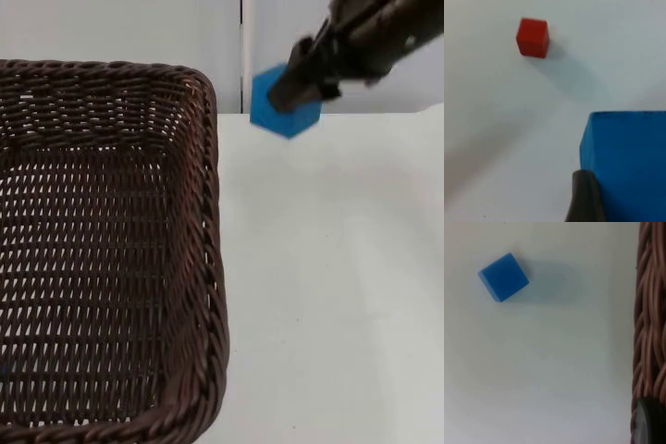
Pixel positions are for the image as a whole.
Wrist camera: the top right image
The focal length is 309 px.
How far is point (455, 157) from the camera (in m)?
0.307
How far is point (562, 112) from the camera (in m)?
0.316
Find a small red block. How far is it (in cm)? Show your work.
Location: (532, 37)
Endpoints: (530, 56), (535, 19)
Span in the image = √((535 - 530)² + (56 - 19)²) = 37 px
Actual span ≈ 4.0 cm
Distance from the camera = focal length · actual span / span in the image = 309 · 4.0 / 37 = 33.4 cm
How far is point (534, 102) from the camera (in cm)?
32.3
